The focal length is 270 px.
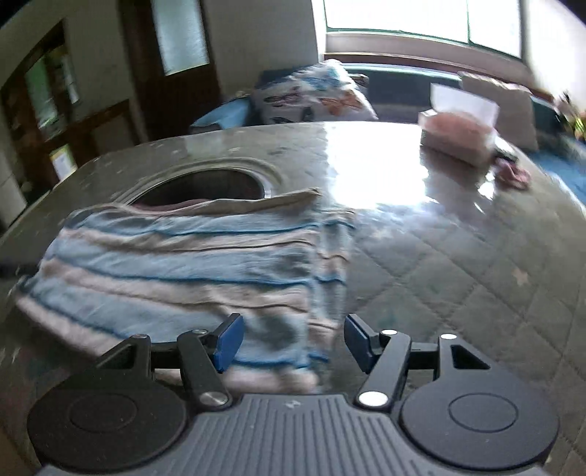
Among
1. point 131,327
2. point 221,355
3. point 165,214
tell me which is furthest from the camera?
point 165,214

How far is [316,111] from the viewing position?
4.413 ft

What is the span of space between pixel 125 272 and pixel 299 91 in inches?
58.21

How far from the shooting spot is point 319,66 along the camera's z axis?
139.7 cm

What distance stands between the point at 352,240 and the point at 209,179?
25.2 centimetres

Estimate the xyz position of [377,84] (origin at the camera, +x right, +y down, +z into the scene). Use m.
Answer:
(0.551, -1.104, 1.475)

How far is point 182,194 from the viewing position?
14.50 inches

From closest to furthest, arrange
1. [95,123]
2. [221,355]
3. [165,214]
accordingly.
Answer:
[221,355], [165,214], [95,123]

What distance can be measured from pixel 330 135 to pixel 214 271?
1.200 feet

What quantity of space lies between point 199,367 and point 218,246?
190 mm

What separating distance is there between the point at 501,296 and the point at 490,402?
0.185m

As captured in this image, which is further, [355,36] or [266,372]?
[355,36]

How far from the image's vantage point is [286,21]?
1387 mm

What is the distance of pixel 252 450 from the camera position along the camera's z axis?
0.133 feet

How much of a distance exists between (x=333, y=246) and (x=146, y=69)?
2731 millimetres

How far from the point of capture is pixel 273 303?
189mm

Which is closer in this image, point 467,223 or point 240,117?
point 467,223

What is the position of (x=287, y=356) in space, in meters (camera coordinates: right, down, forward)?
(-0.003, 0.064, 0.160)

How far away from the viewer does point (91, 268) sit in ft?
0.841

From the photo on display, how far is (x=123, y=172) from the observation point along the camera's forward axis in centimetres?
49.5

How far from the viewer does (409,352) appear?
3.13 inches

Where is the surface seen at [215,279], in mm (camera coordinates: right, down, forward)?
(-63, 22, 216)

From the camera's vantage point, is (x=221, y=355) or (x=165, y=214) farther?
(x=165, y=214)
